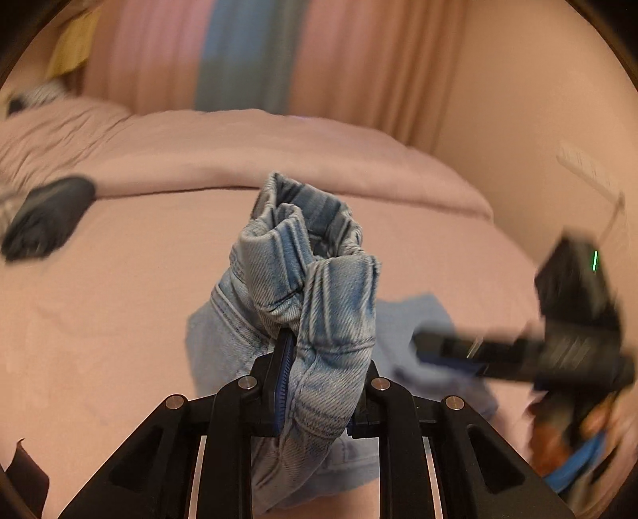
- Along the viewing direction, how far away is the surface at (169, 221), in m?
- 0.357 m
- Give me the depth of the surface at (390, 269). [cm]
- 36.5 cm
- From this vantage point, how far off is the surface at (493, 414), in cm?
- 18.4 cm
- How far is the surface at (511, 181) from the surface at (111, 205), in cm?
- 144.7 cm
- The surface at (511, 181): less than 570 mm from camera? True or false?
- False
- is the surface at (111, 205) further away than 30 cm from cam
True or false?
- True
